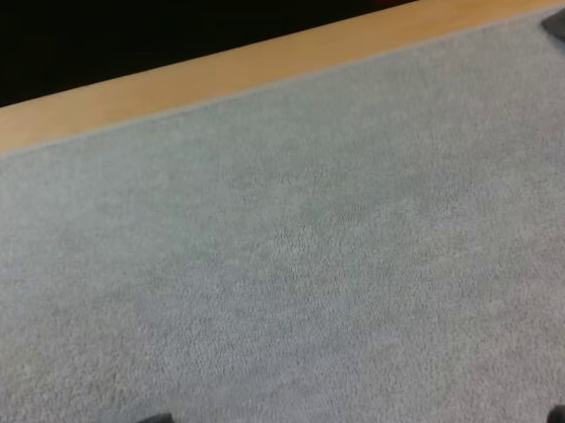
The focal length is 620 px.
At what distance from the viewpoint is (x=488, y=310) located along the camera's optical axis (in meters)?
0.421

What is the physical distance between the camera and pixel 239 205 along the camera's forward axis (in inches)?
17.59

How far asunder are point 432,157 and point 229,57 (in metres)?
0.183

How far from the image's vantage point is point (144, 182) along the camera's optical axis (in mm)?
453

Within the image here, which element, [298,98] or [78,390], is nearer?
[78,390]

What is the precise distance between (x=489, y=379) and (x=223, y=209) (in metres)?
0.214

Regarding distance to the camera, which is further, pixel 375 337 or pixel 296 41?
pixel 296 41

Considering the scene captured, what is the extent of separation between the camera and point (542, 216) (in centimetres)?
45.3

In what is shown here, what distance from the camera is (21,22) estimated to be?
50.5cm

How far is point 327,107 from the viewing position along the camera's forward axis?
49.4 centimetres

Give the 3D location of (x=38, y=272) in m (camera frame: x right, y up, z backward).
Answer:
(-0.166, -0.041, -0.425)

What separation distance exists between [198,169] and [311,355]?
0.159 m

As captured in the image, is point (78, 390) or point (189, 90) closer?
point (78, 390)

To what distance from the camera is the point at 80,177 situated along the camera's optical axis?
17.85 inches

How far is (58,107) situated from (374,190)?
0.249 m

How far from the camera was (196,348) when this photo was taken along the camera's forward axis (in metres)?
0.406

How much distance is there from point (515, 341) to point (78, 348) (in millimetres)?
289

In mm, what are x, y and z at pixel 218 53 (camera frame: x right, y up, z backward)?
(-52, 129, -510)

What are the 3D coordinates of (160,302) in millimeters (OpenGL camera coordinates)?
(-82, -62, -418)

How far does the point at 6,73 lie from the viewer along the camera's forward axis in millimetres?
491

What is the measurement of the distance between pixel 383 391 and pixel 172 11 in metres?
0.342
